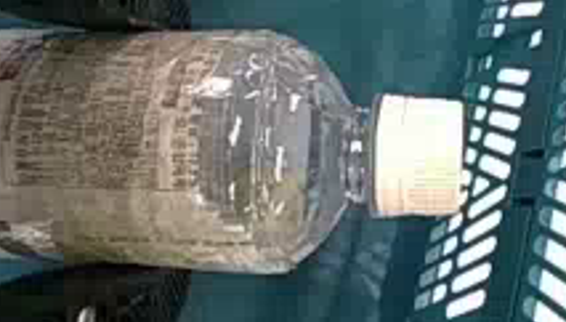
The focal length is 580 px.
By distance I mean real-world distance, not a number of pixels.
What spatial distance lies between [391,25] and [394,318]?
0.611ft

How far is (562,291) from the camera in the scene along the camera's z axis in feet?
0.720

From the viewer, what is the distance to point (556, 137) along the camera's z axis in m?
0.253

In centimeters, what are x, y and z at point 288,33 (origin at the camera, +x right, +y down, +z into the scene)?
(0.4, -7.7, 35.1)

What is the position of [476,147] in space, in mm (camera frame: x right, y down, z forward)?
(114, -8, 327)

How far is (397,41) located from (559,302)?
0.675 ft

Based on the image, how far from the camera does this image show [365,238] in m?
0.351

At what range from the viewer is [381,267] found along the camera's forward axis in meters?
0.351

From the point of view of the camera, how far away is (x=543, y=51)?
11.29 inches

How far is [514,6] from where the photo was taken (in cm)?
33.4

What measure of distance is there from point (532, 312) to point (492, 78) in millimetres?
154

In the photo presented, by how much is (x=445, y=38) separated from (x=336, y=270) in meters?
0.171

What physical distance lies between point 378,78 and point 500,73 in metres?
0.078

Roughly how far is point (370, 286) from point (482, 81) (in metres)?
0.145

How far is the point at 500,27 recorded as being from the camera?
34.2cm

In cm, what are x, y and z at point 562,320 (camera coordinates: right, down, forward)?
(11.1, 6.4, 21.5)

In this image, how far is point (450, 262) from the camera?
12.49 inches

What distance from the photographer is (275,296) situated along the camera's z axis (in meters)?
0.334
